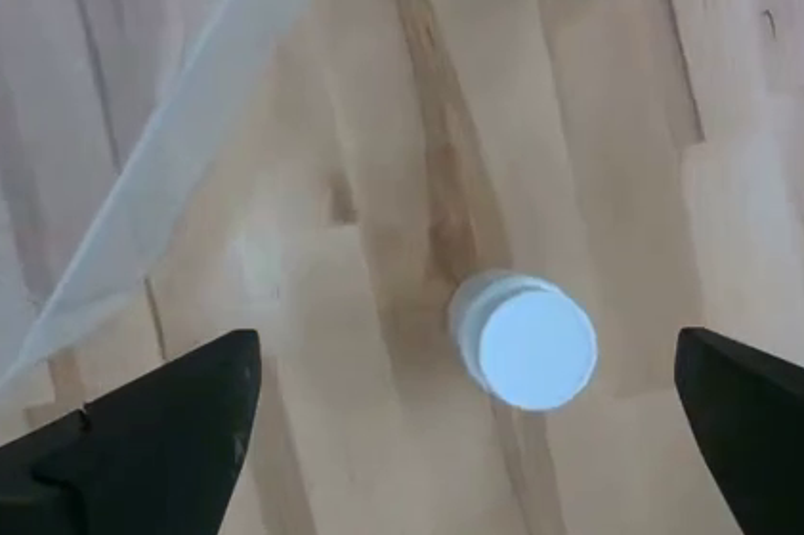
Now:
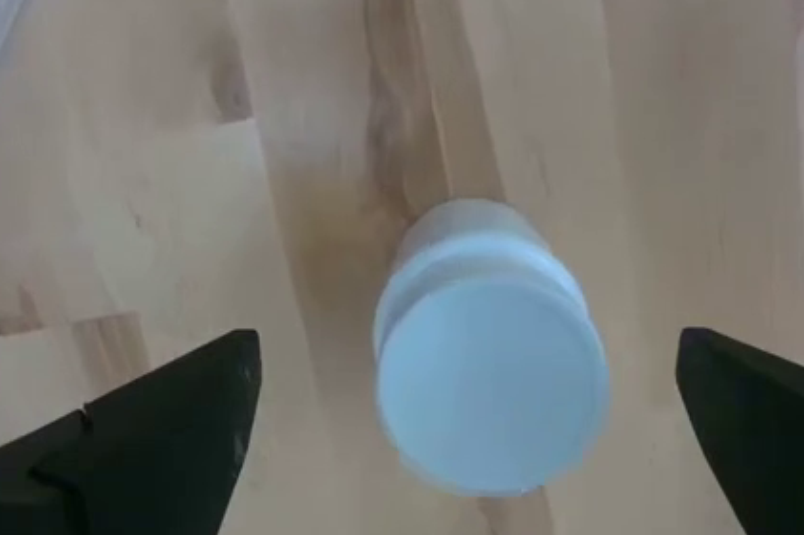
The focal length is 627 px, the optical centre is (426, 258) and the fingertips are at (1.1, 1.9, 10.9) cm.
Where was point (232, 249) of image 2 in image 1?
[340, 308]
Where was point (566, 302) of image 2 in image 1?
[576, 307]
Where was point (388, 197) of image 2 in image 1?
[443, 271]
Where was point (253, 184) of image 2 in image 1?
[355, 265]
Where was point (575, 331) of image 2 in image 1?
[582, 328]
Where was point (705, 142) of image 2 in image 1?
[633, 230]
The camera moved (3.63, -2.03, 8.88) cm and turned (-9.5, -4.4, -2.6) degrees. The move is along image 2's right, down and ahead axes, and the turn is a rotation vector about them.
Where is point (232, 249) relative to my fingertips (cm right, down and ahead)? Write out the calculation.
In image 1: (340, 308)
Lens distortion: small
With the camera's turn undone = (340, 308) rotated by (9.5, 4.4, 2.6) degrees = (389, 201)
Disparity in x = 389 - 232 = 157 px
Pixels from centre = 389 - 426 = -37 px
Depth = (focal length × move right - pixels from centre × move ahead) / disparity = (627 × 3.63 - (-37) × 8.88) / 157 = (2276.01 - (-328.56)) / 157 = 2604.57 / 157 = 16.6 cm
Right of the camera = (x - centre x) × depth / focal length = (232 - 426) × 16.6 / 627 = -5.1 cm
Down from the camera = (y - centre y) × depth / focal length = (249 - 258) × 16.6 / 627 = -0.2 cm
From the fingertips = (right, down, depth) - fingertips = (-5.1, -0.2, 16.6) - (1.1, 1.9, 10.9) = (-6.2, -2.1, 5.7) cm
Would the fingertips close on that exact spot? no
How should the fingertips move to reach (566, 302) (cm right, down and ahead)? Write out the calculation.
In image 1: (576, 307)
Lens distortion: small
With the camera's turn undone = (576, 307) rotated by (9.5, 4.4, 2.6) degrees = (628, 211)
Disparity in y = 211 - 302 = -91 px
Pixels from centre = 211 - 258 = -47 px
Depth = (focal length × move down - pixels from centre × move ahead) / disparity = (627 × (-2.03) - (-47) × 8.88) / (-91) = (-1272.81 - (-417.36)) / (-91) = -855.45 / (-91) = 9.4 cm
Right of the camera = (x - centre x) × depth / focal length = (566 - 426) × 9.4 / 627 = 2.1 cm
Down from the camera = (y - centre y) × depth / focal length = (302 - 258) × 9.4 / 627 = 0.7 cm
From the fingertips = (right, down, depth) - fingertips = (2.1, 0.7, 9.4) - (1.1, 1.9, 10.9) = (1.0, -1.2, -1.5) cm
Would the fingertips close on that exact spot? maybe
